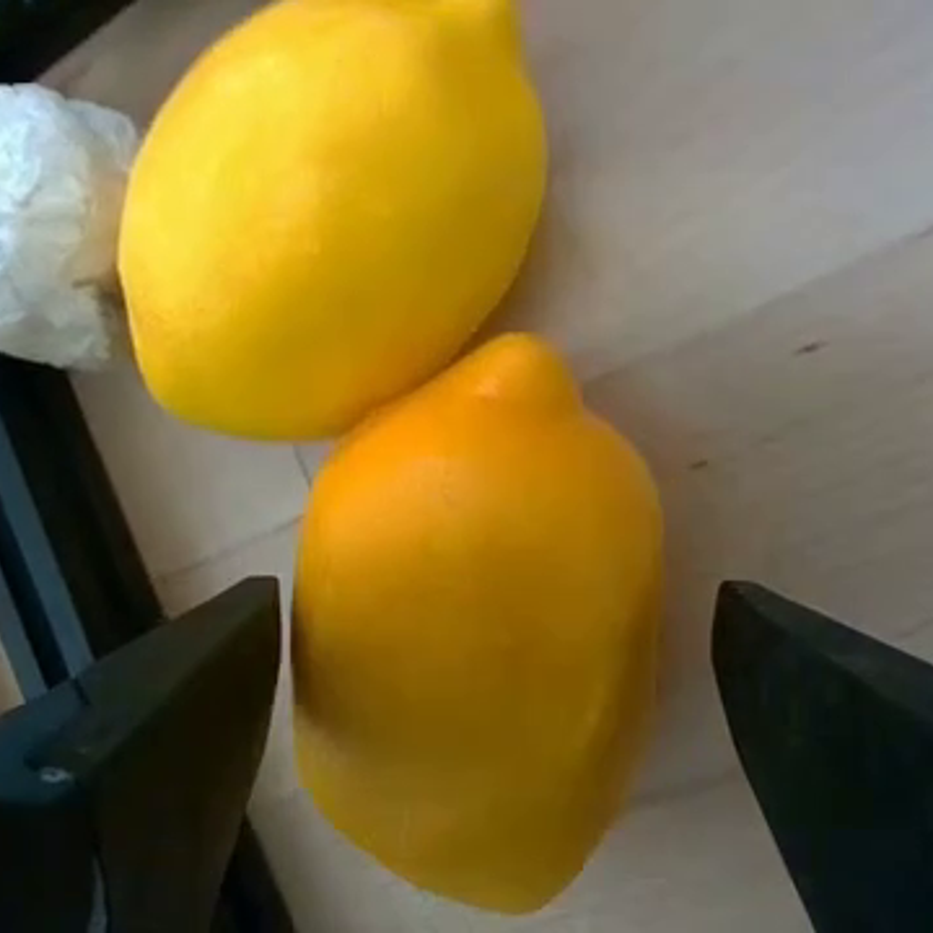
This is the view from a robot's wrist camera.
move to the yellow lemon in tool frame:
0.020 metres left, 0.051 metres up, 0.003 metres forward.
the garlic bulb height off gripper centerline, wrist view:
0.049 metres up.
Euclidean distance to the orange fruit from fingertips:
0.016 metres.
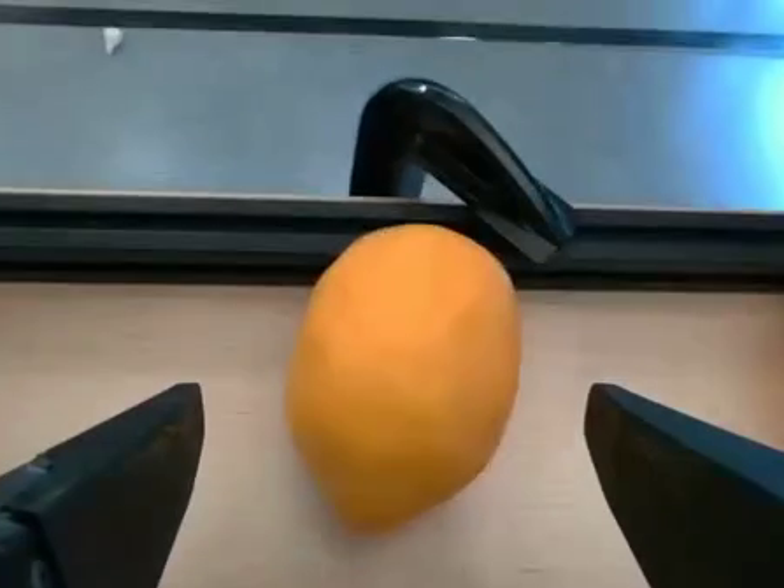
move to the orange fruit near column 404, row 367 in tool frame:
0.002 metres right, 0.000 metres up, 0.019 metres forward.
